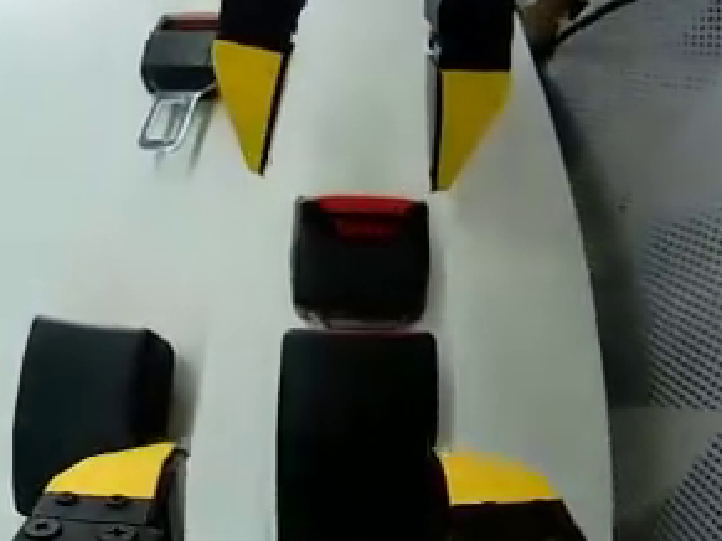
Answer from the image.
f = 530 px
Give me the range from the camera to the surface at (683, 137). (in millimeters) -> 184 mm
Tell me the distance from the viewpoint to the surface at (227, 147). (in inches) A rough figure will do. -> 9 in
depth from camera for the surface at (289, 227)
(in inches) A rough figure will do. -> 9 in
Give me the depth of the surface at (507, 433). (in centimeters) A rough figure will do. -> 19 cm
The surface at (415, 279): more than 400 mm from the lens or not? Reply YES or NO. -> NO
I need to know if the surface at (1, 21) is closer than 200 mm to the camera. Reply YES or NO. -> NO
